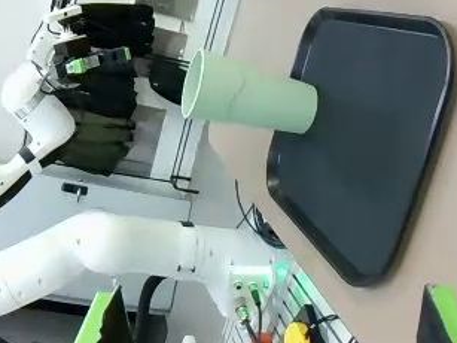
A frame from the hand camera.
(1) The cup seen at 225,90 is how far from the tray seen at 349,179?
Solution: 175mm
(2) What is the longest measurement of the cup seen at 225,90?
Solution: 171mm
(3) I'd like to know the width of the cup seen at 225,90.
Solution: 68mm
